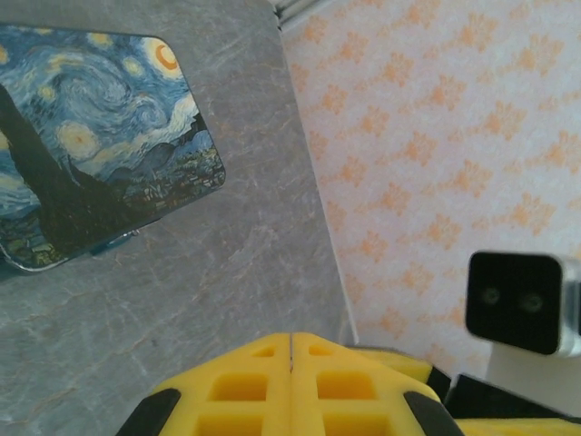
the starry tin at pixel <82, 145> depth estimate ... 20.8 cm
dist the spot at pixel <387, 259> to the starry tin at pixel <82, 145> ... 53.6 cm
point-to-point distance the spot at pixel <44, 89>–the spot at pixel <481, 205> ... 56.4 cm
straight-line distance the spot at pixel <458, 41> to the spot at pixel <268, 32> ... 30.3 cm
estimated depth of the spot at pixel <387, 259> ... 63.7 cm
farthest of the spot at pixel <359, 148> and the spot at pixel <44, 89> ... the spot at pixel <359, 148>
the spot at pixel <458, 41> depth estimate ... 54.9 cm
